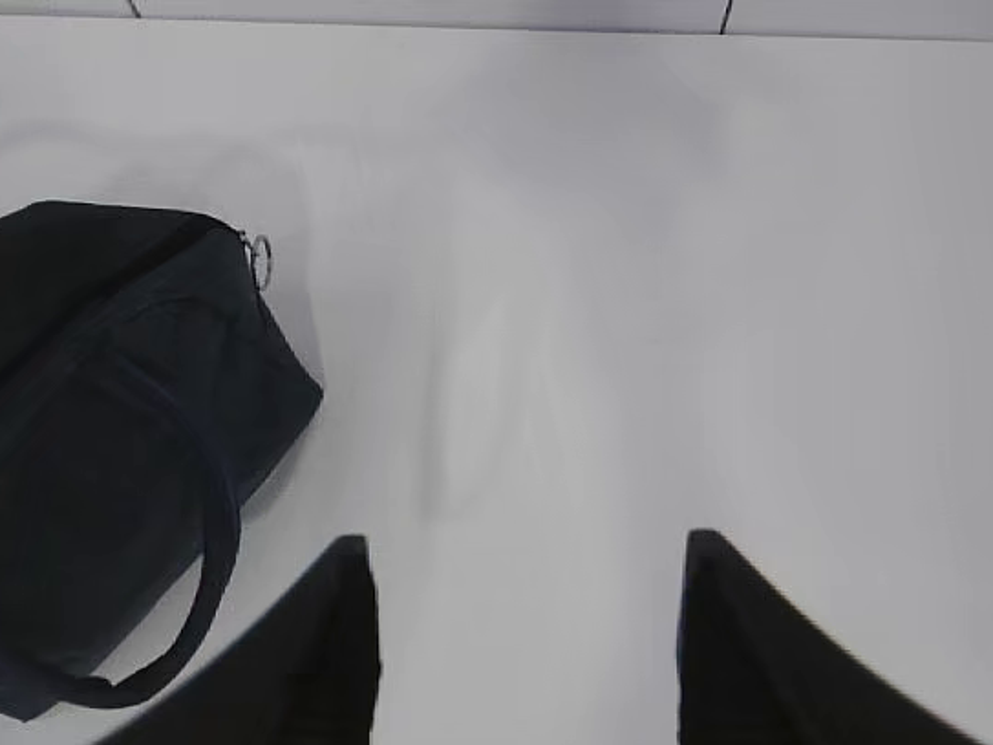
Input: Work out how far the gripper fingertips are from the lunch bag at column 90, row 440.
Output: 30.0 cm
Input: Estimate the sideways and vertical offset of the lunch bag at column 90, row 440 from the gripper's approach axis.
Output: 17.0 cm left, 8.9 cm down
